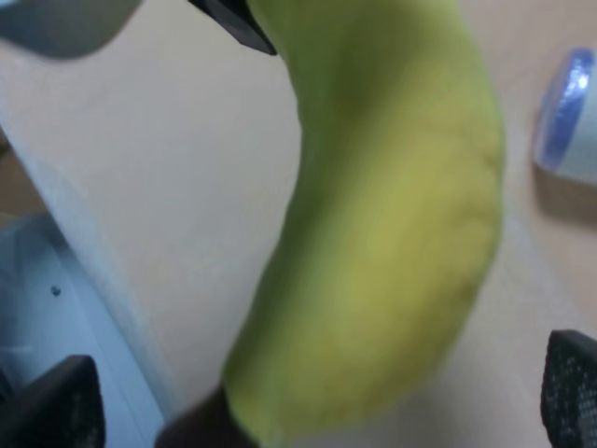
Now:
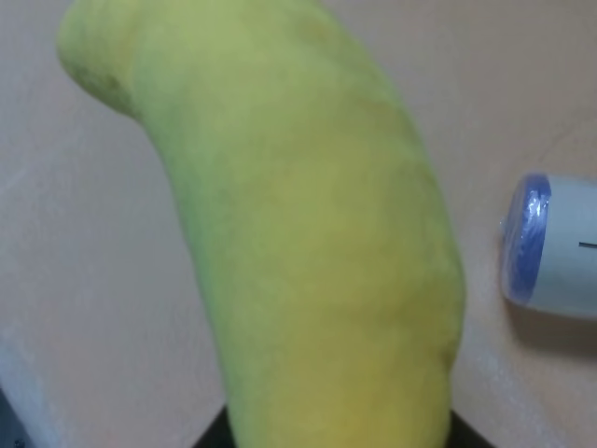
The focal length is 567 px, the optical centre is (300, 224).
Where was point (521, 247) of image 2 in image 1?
[561, 111]
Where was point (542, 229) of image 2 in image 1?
[582, 94]
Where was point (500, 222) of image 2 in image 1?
[539, 99]
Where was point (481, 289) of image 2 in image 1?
[513, 160]
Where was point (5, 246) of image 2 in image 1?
[63, 90]
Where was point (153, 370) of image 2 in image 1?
[200, 211]
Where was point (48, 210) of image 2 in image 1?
[105, 58]
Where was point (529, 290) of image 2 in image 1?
[561, 154]
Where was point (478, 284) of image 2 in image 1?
[511, 155]
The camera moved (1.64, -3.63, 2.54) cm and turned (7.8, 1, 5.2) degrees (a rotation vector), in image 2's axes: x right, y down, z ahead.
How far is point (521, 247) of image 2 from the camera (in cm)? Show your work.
Same point in image 1: (561, 111)
Lens distortion: small
Corrected for the turn = (561, 111) rotated by (-7.8, -1, -5.2) degrees = (536, 168)
Shift in y = 168 - 247 = -79 px
Pixels from centre = 168 - 224 = -56 px
Depth = (focal length * move down - pixels from centre * move ahead) / shift = (567 * (-3.63) - (-56) * 2.54) / (-79) = (-2058.21 - (-142.24)) / (-79) = -1915.97 / (-79) = 24.3 cm
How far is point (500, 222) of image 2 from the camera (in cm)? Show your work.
Same point in image 1: (539, 99)
Lens distortion: small
Corrected for the turn = (539, 99) rotated by (-7.8, -1, -5.2) degrees = (514, 159)
Shift in y = 159 - 222 = -63 px
Pixels from centre = 159 - 224 = -65 px
Depth = (focal length * move down - pixels from centre * move ahead) / shift = (567 * (-3.63) - (-65) * 2.54) / (-63) = (-2058.21 - (-165.1)) / (-63) = -1893.11 / (-63) = 30.0 cm
